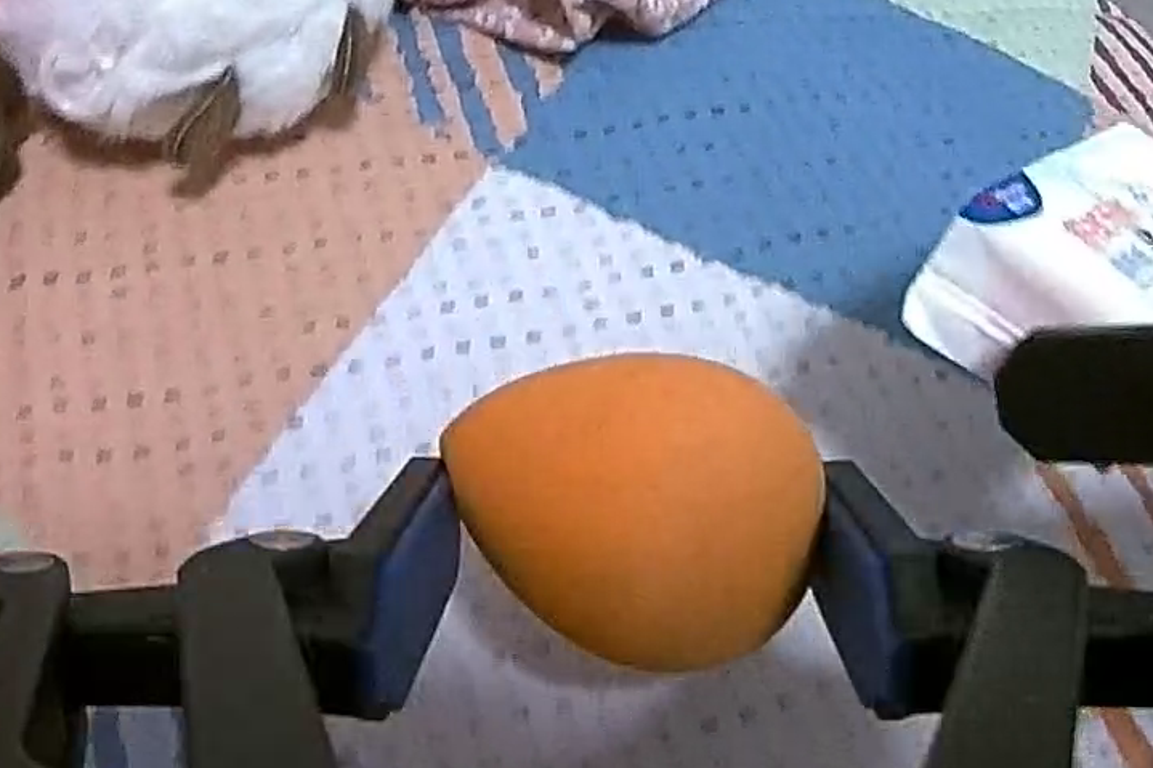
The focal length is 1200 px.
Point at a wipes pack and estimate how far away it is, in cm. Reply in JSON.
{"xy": [1110, 234], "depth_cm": 17.3}
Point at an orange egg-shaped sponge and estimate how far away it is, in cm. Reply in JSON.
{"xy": [639, 494], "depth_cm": 12.7}
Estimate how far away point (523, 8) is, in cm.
27.9
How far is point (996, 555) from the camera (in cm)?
10.0
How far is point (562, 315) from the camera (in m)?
0.222
